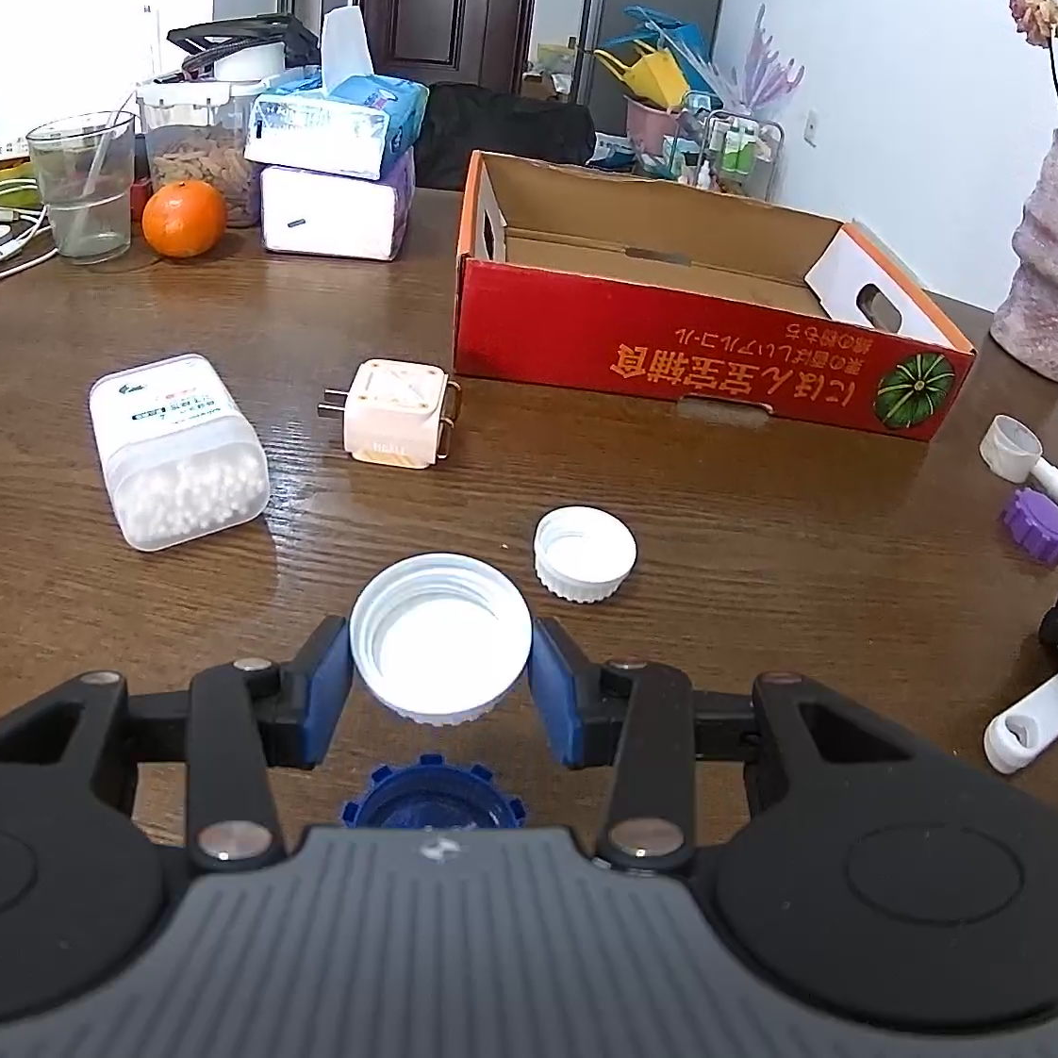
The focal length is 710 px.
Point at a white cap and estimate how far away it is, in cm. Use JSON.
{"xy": [586, 549], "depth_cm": 27.6}
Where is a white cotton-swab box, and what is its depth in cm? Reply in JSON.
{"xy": [182, 459], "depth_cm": 26.3}
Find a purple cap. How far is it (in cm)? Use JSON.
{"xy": [1036, 523], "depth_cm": 31.2}
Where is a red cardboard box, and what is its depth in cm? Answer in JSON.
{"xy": [590, 281], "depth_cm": 34.4}
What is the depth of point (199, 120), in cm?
47.9
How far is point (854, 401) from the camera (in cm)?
37.7
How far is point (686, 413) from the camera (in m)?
0.385
